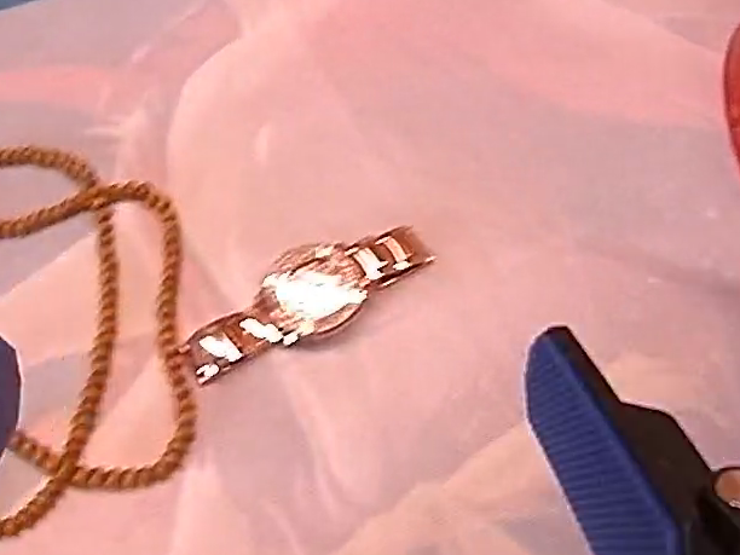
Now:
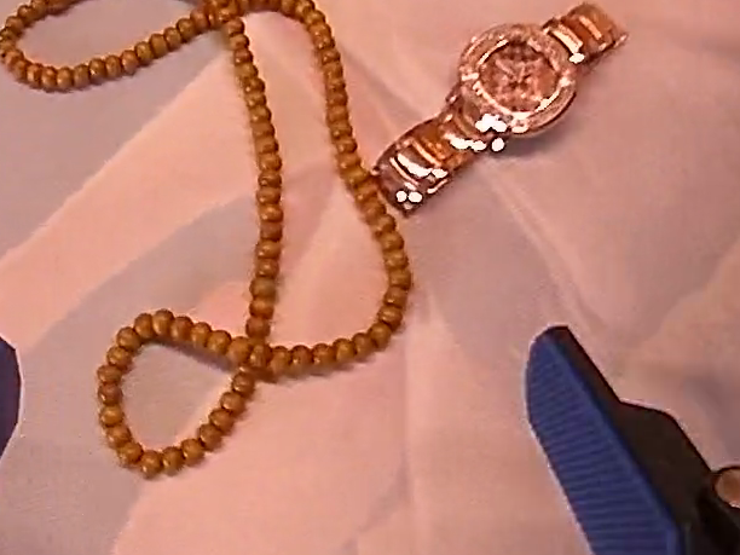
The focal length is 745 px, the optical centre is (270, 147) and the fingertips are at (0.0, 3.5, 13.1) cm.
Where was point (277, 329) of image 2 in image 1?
[87, 452]
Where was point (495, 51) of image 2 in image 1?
[301, 264]
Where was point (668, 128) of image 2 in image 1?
[450, 343]
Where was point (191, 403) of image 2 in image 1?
[17, 492]
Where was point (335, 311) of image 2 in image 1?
[133, 447]
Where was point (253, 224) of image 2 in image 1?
[85, 372]
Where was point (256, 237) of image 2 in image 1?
[85, 382]
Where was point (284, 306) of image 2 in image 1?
[96, 436]
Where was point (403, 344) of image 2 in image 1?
[180, 480]
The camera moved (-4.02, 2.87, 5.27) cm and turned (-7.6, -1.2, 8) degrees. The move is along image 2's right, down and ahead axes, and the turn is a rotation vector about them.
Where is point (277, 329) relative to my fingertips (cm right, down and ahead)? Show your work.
Same point in image 1: (87, 452)
Lens distortion: too large to triangulate
Depth by eye ≈ 16.3 cm
Right of the camera = (x - centre x) * depth / focal length = (277 - 270) * 16.3 / 745 = 0.2 cm
Down from the camera = (y - centre y) * depth / focal length = (329 - 147) * 16.3 / 745 = 4.0 cm
Offset = (right, down, depth) - fingertips = (0.2, 4.0, 16.3) - (0.0, 3.5, 13.1) = (0.2, 0.5, 3.2) cm
Between the fingers? no
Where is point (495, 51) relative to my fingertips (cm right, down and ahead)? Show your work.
Same point in image 1: (301, 264)
Lens distortion: small
Corrected for the turn = (301, 264) rotated by (7.6, 1.2, -8) degrees = (325, 158)
Disparity in x = 325 - 495 = -170 px
Pixels from centre = 325 - 270 = 55 px
Depth = (focal length * move right - pixels from centre * move ahead) / disparity = (745 * (-4.02) - 55 * 5.27) / (-170) = (-2994.9 - 289.85) / (-170) = -3284.75 / (-170) = 19.3 cm
Right of the camera ≈ 6.1 cm
Down from the camera ≈ -2.6 cm
Offset = (right, down, depth) - fingertips = (6.1, -2.6, 19.3) - (0.0, 3.5, 13.1) = (6.1, -6.1, 6.2) cm
Between the fingers? no
